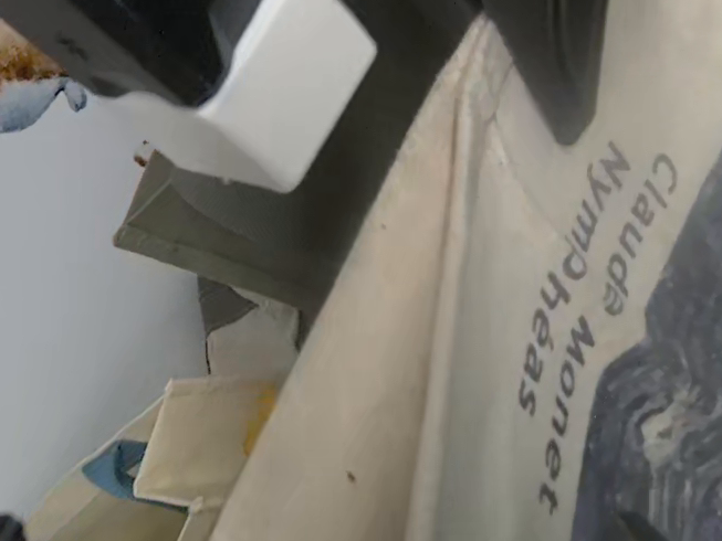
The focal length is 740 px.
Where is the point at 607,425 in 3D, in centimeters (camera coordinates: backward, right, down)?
(-18.2, 5.5, 3.1)

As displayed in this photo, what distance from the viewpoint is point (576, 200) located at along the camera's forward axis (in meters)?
0.176

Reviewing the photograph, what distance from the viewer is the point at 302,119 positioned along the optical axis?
0.104 metres

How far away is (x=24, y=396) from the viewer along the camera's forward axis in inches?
25.41

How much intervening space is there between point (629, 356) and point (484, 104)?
0.070 m

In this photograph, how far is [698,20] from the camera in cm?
19.4

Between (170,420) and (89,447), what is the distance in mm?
322

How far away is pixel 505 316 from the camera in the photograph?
161 millimetres

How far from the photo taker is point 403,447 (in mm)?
141

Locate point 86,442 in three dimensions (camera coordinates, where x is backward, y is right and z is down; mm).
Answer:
(-680, -245, 137)

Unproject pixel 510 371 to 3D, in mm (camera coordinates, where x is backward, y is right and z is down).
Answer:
(-161, 30, 18)

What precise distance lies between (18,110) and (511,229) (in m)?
0.633

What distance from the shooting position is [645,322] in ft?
0.624

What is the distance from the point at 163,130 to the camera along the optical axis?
0.100m

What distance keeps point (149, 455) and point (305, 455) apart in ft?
0.974

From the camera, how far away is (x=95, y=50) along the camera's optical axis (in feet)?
0.285
